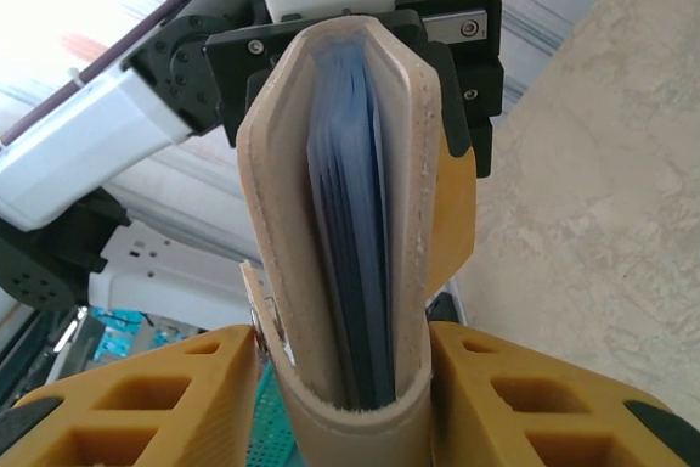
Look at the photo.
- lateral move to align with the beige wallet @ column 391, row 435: right by 0.7cm
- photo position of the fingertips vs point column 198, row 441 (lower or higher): higher
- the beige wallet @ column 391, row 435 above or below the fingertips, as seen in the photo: below
